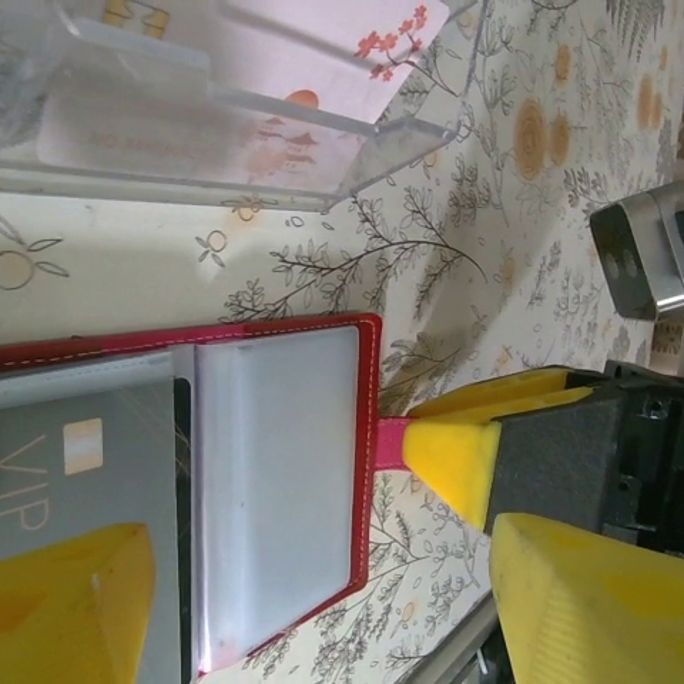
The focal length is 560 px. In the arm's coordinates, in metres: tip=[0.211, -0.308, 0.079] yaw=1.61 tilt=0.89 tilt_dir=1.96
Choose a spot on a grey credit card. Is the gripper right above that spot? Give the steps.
Grey credit card: at (50, 463)
Where the gripper would land: (142, 464)
Gap right in the image ≈ -0.022 m
Gap up in the image ≈ 0.008 m
Image right, in the arm's axes = (cos(yaw), sin(yaw)) = (cos(1.61), sin(1.61)) = (-0.039, 0.999)
Image up, in the arm's axes = (-sin(yaw), cos(yaw)) = (-0.999, -0.039)
Move = gap right × image right + gap up × image up = -0.022 × (-0.039, 0.999) + 0.008 × (-0.999, -0.039) = (-0.007, -0.022) m
Goal = tip + move = (0.211, -0.308) + (-0.007, -0.022) = (0.204, -0.330) m
Distance to move = √((-0.007)² + (-0.022)²) = 0.023 m
Lined up (within 0.02 m)? 0.023 ≥ 0.02, so no
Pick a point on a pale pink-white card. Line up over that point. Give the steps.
Pale pink-white card: at (307, 43)
Where the gripper would land: (142, 464)
Gap right in the image ≈ 0.029 m
Gap up in the image ≈ 0.092 m
Image right, in the arm's axes = (cos(yaw), sin(yaw)) = (cos(1.61), sin(1.61)) = (-0.039, 0.999)
Image up, in the arm's axes = (-sin(yaw), cos(yaw)) = (-0.999, -0.039)
Move = gap right × image right + gap up × image up = 0.029 × (-0.039, 0.999) + 0.092 × (-0.999, -0.039) = (-0.093, 0.025) m
Goal = tip + move = (0.211, -0.308) + (-0.093, 0.025) = (0.118, -0.283) m
Distance to move = √((-0.093)² + 0.025²) = 0.096 m
Already lined up (within 0.02 m)? 0.096 ≥ 0.02, so no
